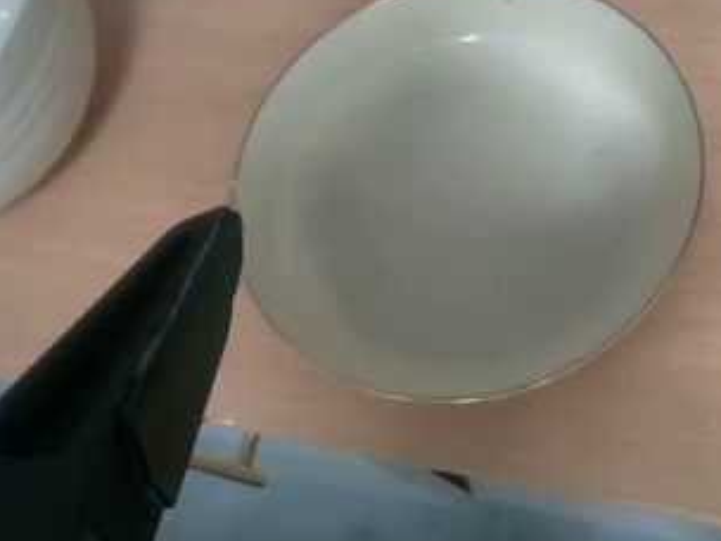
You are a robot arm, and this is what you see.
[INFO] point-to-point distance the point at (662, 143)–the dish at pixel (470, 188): 3 inches
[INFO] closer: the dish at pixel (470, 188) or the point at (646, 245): the point at (646, 245)
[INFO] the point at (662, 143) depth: 10 inches
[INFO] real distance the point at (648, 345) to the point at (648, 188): 2 inches
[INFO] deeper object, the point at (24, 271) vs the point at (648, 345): the point at (24, 271)
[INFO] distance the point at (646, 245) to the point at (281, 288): 5 inches
